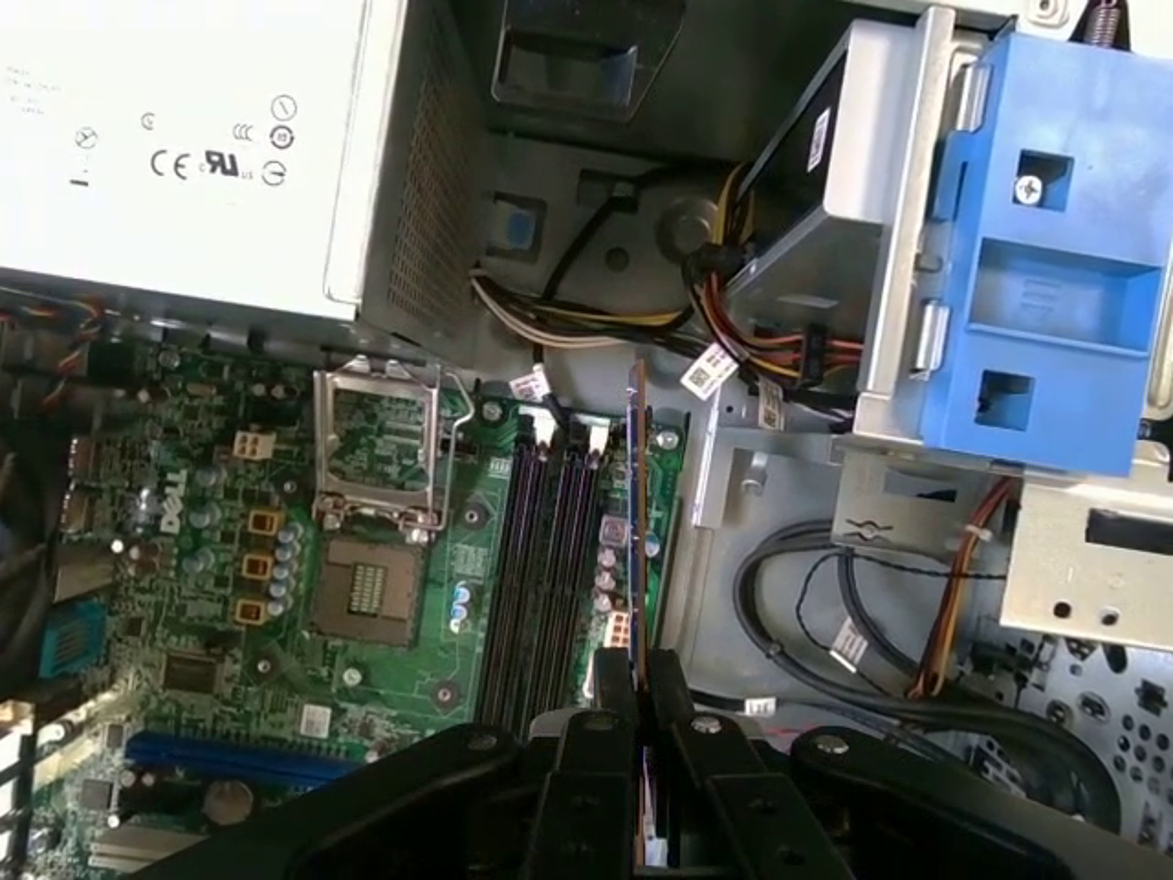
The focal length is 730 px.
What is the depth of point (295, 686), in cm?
29.7
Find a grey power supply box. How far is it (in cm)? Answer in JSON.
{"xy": [184, 147], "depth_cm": 14.8}
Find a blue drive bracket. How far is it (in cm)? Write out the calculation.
Location: (1045, 274)
Edge pixels: (1011, 461), (1083, 44)
Size in the image = sqrt((1083 - 1011)^2 + (461 - 44)^2) = 423 px
Physical size: about 8.2 cm
Distance = focal length * physical size / size in the image = 730 * 8.2 / 423 = 14.2 cm
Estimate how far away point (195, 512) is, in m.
0.286
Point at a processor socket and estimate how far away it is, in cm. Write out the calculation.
Location: (376, 585)
Edge pixels: (320, 583), (418, 598)
Size in the image = sqrt((418 - 320)^2 + (598 - 583)^2) = 99 px
Physical size: about 4.0 cm
Distance = focal length * physical size / size in the image = 730 * 4.0 / 99 = 29.5 cm
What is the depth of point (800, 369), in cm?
27.0
